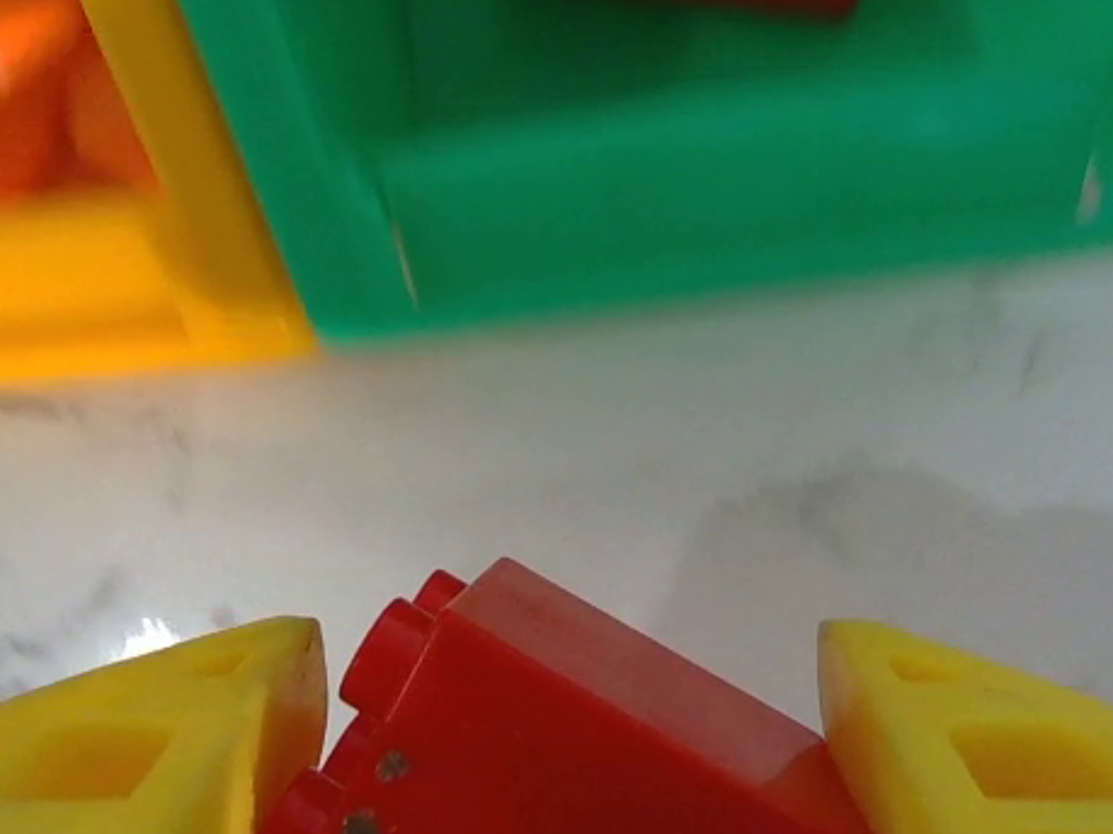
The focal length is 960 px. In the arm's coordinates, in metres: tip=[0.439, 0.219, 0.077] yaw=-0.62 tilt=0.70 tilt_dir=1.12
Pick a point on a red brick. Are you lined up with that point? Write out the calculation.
Red brick: at (558, 760)
Where the gripper would land, going straight down: (563, 674)
Offset right in the image ~ 0.002 m
Offset up in the image ~ -0.005 m
Image right, in the arm's axes = (cos(yaw), sin(yaw)) = (cos(-0.62), sin(-0.62)) = (0.814, -0.581)
Image up, in the arm's axes = (-sin(yaw), cos(yaw)) = (0.581, 0.814)
Move = offset right * image right + offset up * image up = 0.002 * (0.814, -0.581) + (-0.005) * (0.581, 0.814) = (-0.001, -0.005) m
Goal = tip + move = (0.439, 0.219) + (-0.001, -0.005) = (0.438, 0.214) m
Length of the move = sqrt((-0.001)**2 + (-0.005)**2) = 0.005 m
Lined up (within 0.02 m)? 0.005 < 0.02, so yes
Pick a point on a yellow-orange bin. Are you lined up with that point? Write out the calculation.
Yellow-orange bin: at (1, 299)
Where the gripper would land, going straight down: (563, 674)
Offset right in the image ~ -0.082 m
Offset up in the image ~ 0.046 m
Image right, in the arm's axes = (cos(yaw), sin(yaw)) = (cos(-0.62), sin(-0.62)) = (0.814, -0.581)
Image up, in the arm's axes = (-sin(yaw), cos(yaw)) = (0.581, 0.814)
Move = offset right * image right + offset up * image up = -0.082 * (0.814, -0.581) + 0.046 * (0.581, 0.814) = (-0.040, 0.085) m
Goal = tip + move = (0.439, 0.219) + (-0.040, 0.085) = (0.399, 0.304) m
Length of the move = sqrt((-0.040)**2 + 0.085**2) = 0.094 m
Lined up (within 0.02 m)? 0.094 >= 0.02, so no
